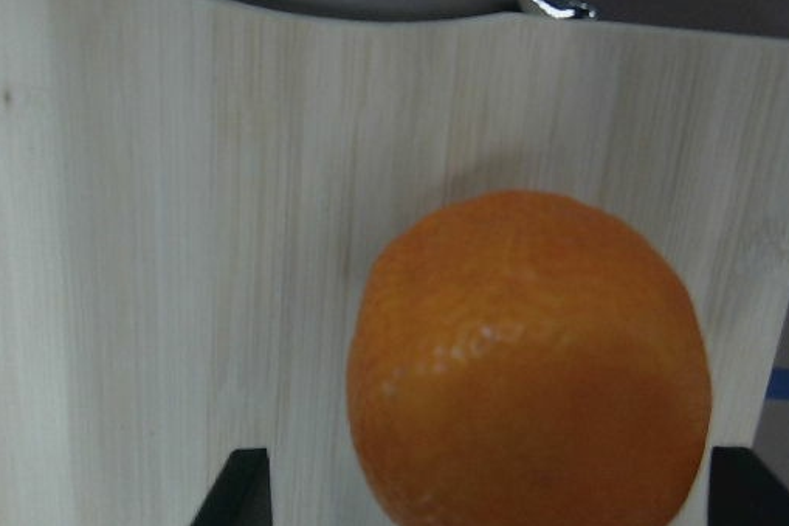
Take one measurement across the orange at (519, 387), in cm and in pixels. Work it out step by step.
True size ≈ 6.7 cm
Opposite edges: (347, 387), (709, 387)
Size in the image = 709 - 347 = 362 px
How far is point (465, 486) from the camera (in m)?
0.124
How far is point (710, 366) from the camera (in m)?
0.188
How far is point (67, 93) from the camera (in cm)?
17.0
